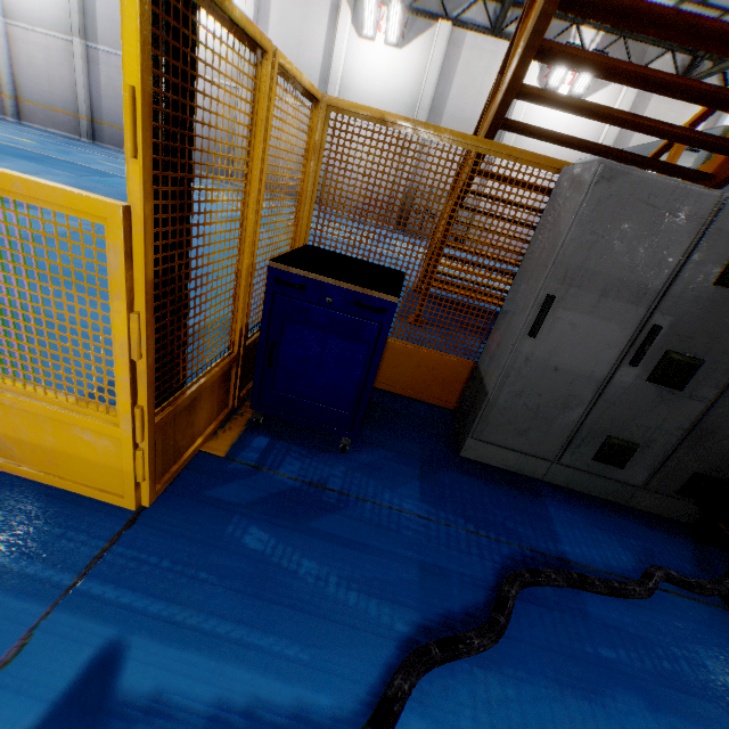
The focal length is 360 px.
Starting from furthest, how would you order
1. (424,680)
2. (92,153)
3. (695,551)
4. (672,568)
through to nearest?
(92,153) → (695,551) → (672,568) → (424,680)

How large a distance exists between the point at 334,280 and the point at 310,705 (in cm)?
194

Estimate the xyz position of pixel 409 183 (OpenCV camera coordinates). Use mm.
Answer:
(2139, -8583, 17328)

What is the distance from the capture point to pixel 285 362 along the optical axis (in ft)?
8.00

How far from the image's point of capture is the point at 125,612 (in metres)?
1.50

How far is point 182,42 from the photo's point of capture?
141cm

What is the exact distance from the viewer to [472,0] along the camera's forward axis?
1439 cm

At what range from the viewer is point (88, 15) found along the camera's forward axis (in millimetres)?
16375

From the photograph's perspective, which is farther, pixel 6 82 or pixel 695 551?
pixel 6 82

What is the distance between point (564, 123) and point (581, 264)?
706 inches

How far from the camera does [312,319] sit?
2.26m

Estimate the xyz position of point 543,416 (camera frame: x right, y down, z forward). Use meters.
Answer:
(1.33, 0.39, 2.71)

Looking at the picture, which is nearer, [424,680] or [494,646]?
[424,680]

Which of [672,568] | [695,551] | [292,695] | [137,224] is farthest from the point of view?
[695,551]

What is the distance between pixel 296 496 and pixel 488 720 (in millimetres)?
1346

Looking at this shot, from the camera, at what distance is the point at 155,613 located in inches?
59.8

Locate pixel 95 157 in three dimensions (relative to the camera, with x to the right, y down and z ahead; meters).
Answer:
(-10.23, -7.85, 13.84)

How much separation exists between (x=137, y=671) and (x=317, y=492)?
3.74ft

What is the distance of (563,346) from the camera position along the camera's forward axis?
248 centimetres

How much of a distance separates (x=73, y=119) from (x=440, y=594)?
1022 inches

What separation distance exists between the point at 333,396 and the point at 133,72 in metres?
1.85

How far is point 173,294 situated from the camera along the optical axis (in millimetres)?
1819

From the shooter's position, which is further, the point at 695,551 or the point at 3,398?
the point at 695,551
